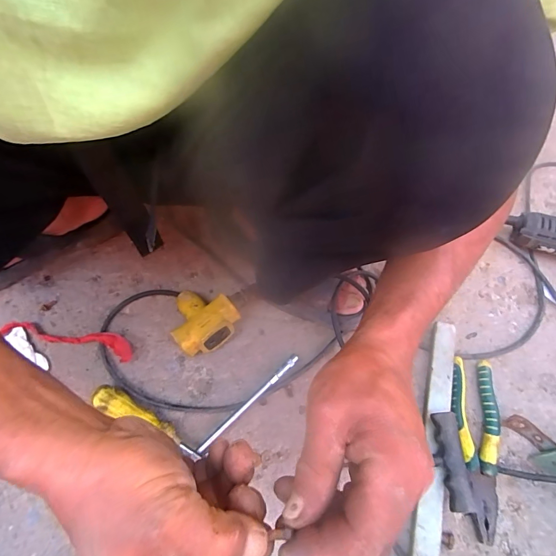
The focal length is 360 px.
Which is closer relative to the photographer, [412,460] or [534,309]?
[412,460]

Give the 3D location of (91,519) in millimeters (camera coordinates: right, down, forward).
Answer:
(-92, 119, 182)

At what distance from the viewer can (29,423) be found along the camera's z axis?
0.20 meters

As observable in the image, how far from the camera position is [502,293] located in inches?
21.15

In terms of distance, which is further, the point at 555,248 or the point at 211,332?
the point at 555,248

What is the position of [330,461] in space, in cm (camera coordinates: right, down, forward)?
(3.0, 10.3, 20.2)

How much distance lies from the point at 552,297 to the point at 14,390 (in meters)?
0.65

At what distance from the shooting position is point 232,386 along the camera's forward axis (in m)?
0.46

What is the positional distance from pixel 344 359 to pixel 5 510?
1.372 feet

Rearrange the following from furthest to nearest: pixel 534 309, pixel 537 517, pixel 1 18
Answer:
1. pixel 534 309
2. pixel 537 517
3. pixel 1 18

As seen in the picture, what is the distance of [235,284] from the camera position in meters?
0.54

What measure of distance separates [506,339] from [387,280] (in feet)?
1.10

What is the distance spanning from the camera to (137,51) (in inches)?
6.92

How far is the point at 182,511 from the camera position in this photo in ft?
0.59

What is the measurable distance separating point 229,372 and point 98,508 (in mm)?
290

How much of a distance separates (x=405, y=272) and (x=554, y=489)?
14.21 inches

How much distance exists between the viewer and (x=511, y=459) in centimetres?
42.8

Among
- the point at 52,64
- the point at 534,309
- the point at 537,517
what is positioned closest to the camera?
the point at 52,64

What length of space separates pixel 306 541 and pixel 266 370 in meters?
0.29

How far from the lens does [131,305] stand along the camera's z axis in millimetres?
514

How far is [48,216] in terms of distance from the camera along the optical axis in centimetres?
47.5

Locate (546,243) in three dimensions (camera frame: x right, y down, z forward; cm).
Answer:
(41.1, -5.3, 53.5)
